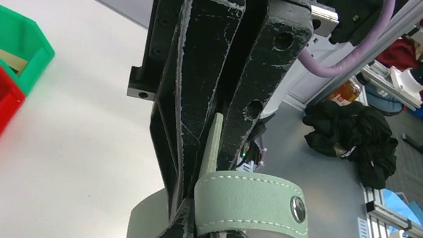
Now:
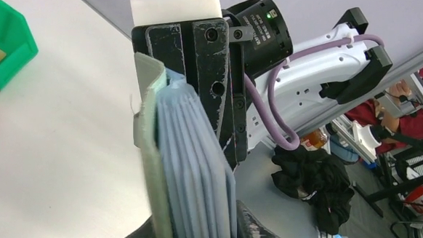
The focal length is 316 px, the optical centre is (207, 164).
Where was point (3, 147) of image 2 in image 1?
[38, 147]
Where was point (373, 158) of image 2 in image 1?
[418, 103]
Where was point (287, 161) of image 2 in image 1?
[319, 120]
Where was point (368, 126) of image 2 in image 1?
[407, 69]
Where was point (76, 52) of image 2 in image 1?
[91, 47]
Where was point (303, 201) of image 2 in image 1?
[342, 159]
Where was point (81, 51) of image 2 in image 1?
[95, 45]
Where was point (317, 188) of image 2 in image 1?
[356, 142]
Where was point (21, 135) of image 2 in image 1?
[53, 134]
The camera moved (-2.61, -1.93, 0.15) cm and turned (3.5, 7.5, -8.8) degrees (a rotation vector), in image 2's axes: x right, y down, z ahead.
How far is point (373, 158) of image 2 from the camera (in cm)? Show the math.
Same point in image 1: (418, 103)
Lens distortion: small
Without the rotation = (418, 103) rotated by (-3.5, -7.5, 8.8) degrees = (366, 154)
Parallax in x = 366 − 373 = -7 px, too small to triangulate
Depth by eye ≈ 147.7 cm
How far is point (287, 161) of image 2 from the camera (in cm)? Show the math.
Same point in image 1: (319, 120)
Lens distortion: small
Without the rotation = (319, 120) rotated by (-3.5, -7.5, 8.8) degrees = (278, 155)
Parallax in x = 278 − 287 = -9 px, too small to triangulate
Depth by eye ≈ 92.2 cm
